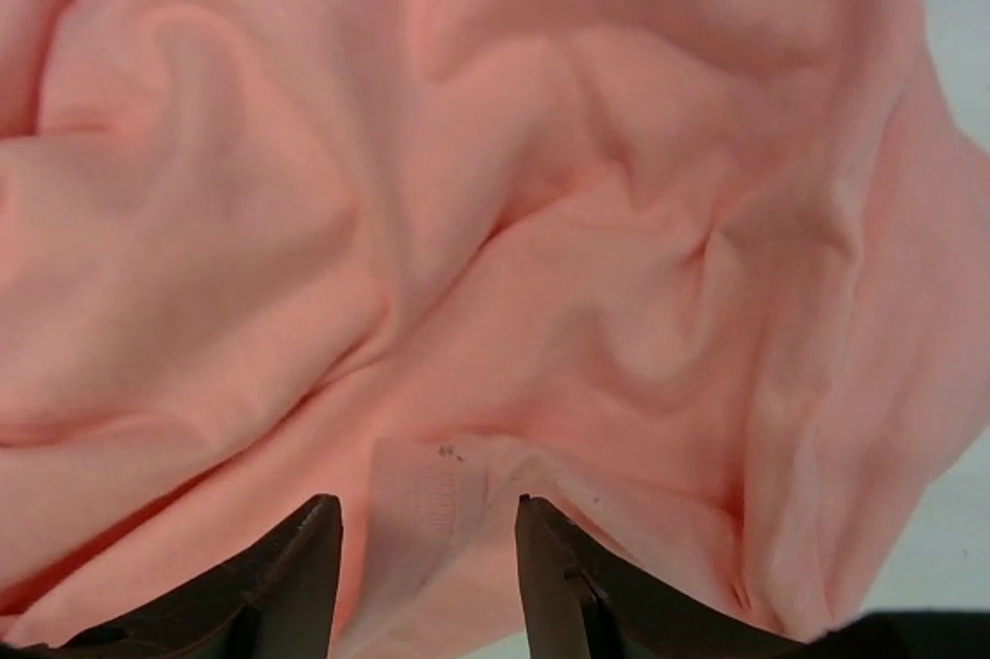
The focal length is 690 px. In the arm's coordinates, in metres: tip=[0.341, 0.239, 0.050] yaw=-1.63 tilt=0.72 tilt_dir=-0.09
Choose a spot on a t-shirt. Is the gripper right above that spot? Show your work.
T-shirt: at (450, 243)
Where the gripper would land: (425, 478)
Gap right in the image ≈ 0.007 m
Gap up in the image ≈ 0.058 m
Image right, in the arm's axes = (cos(yaw), sin(yaw)) = (cos(-1.63), sin(-1.63)) = (-0.059, -0.998)
Image up, in the arm's axes = (-sin(yaw), cos(yaw)) = (0.998, -0.059)
Move = gap right × image right + gap up × image up = 0.007 × (-0.059, -0.998) + 0.058 × (0.998, -0.059) = (0.057, -0.010) m
Target = tip + move = (0.341, 0.239) + (0.057, -0.010) = (0.398, 0.229) m
Distance to move = √(0.057² + (-0.010)²) = 0.058 m
Lined up (within 0.02 m)? 0.058 ≥ 0.02, so no
